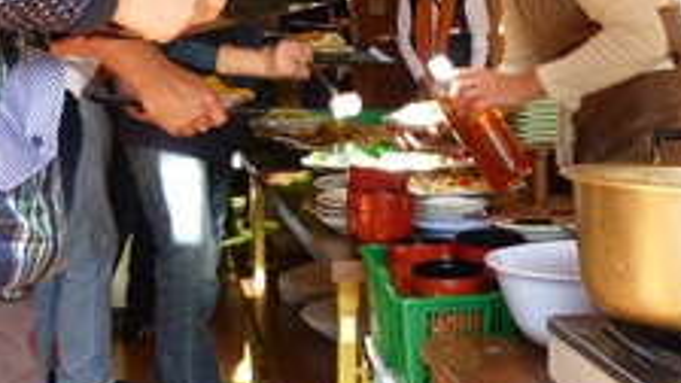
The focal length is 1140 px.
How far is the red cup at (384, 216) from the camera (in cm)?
192.2
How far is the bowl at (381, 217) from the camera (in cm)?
192.2
